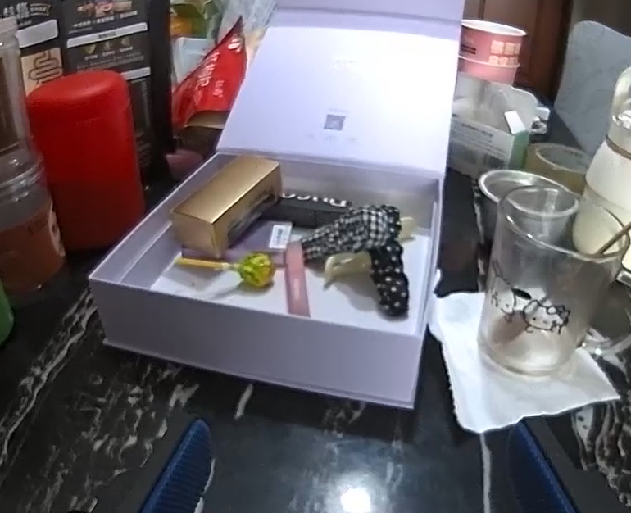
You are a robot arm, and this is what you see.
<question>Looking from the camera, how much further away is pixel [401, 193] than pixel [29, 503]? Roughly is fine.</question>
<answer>231 mm</answer>
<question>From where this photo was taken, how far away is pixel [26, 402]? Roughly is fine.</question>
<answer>295 mm</answer>
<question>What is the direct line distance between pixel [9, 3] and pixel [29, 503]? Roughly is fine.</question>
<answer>461 mm</answer>
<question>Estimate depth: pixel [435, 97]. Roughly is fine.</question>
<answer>481 mm</answer>
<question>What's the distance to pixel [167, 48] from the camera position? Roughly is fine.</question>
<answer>498 mm</answer>
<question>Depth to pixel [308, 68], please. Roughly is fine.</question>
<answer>518 mm</answer>
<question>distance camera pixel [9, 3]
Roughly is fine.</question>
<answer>403 mm</answer>
